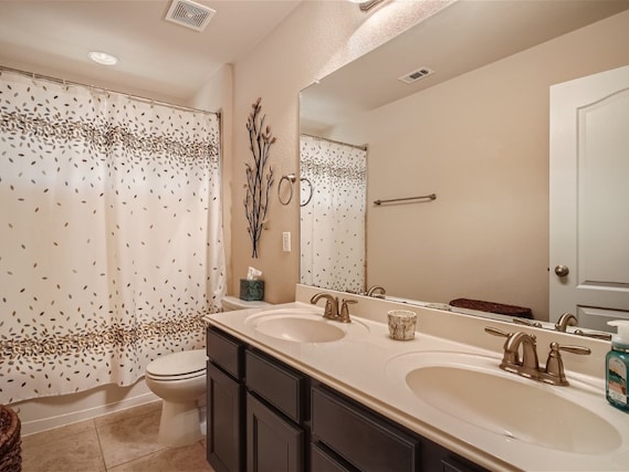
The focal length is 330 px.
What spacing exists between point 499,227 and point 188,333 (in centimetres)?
224

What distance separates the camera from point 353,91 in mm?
1639

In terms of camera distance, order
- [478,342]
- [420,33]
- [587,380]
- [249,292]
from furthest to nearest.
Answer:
[249,292]
[420,33]
[478,342]
[587,380]

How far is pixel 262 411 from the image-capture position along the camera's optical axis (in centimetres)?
119

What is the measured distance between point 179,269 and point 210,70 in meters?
1.66

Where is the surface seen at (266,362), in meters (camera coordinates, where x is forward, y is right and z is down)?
(1.17, -0.17, 0.45)

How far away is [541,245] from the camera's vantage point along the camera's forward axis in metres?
1.03

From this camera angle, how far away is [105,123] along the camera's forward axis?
218cm

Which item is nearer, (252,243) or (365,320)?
(365,320)

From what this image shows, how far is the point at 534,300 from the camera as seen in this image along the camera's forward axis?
3.45 ft

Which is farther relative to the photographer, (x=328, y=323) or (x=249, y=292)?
(x=249, y=292)

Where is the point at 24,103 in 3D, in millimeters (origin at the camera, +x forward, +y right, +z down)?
(1901, -1741, -796)

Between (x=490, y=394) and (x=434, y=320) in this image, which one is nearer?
(x=490, y=394)

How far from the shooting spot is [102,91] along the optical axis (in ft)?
7.09

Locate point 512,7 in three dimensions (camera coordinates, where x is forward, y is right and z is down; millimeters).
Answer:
(1100, 637, -741)

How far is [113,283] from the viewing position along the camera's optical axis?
222 cm

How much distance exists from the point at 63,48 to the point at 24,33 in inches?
8.7

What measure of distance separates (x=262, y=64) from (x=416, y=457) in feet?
7.77

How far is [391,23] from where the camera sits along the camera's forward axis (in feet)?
4.78

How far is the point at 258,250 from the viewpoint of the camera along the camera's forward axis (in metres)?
2.33

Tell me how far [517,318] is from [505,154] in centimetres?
53

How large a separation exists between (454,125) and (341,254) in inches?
31.9

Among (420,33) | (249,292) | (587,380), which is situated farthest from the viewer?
(249,292)
